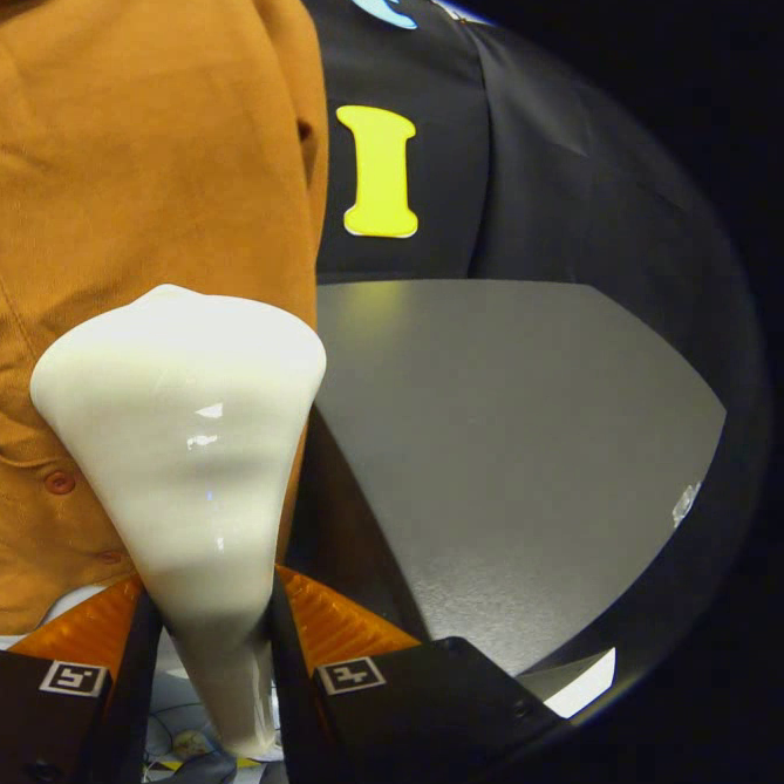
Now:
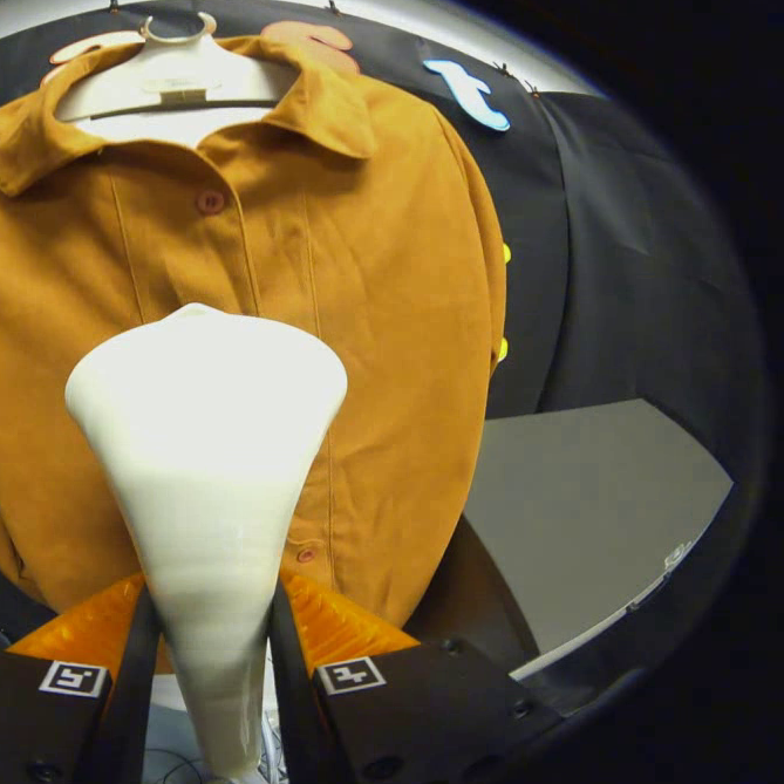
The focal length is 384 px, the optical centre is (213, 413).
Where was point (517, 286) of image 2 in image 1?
[423, 161]
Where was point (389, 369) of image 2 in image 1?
[69, 175]
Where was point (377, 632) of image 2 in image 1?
on the gripper
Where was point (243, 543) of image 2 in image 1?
moved
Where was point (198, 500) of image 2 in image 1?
moved
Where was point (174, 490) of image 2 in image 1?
moved
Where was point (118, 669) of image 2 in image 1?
on the gripper
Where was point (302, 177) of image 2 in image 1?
out of view
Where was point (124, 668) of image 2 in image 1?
on the gripper
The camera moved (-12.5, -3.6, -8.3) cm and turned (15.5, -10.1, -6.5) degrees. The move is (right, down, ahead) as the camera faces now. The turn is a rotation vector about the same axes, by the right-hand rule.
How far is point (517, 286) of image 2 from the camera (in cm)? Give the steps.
Same point in image 1: (423, 161)
Lens distortion: too large to triangulate
Depth by eye ≈ 60.9 cm
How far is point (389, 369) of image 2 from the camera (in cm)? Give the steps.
Same point in image 1: (69, 175)
Lens distortion: too large to triangulate
Depth by eye ≈ 21.1 cm
